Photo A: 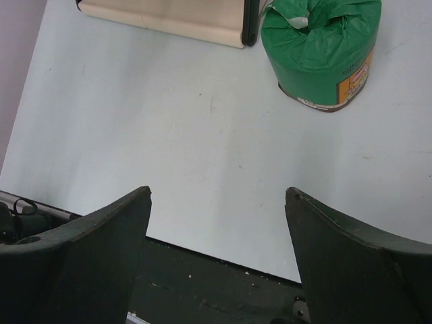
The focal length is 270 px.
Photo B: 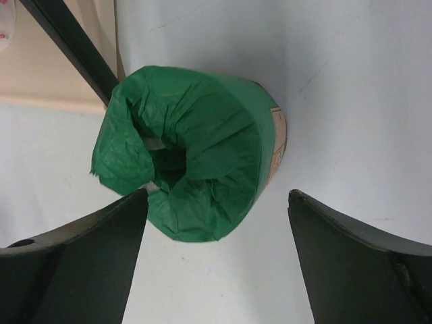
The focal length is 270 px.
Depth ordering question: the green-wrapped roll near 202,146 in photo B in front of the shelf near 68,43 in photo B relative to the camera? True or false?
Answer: True
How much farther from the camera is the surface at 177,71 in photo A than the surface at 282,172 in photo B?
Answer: 8.7 inches
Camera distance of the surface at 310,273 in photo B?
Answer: 4.4 inches
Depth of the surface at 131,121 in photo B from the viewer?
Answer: 5.7 inches
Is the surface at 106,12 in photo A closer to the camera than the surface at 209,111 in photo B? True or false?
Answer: False
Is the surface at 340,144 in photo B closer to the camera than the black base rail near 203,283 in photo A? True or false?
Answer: True
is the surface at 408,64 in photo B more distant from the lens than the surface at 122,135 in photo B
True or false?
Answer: True
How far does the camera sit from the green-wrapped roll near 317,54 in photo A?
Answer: 9.6 inches
